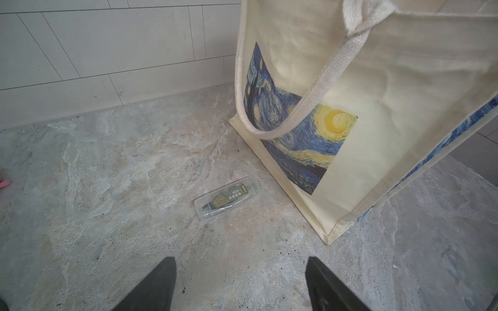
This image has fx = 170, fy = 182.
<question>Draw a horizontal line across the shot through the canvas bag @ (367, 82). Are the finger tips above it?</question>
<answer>no</answer>
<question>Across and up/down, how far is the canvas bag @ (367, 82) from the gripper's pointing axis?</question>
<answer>right 115 millimeters / up 78 millimeters</answer>
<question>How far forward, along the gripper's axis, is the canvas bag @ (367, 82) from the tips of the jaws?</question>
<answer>111 millimeters</answer>
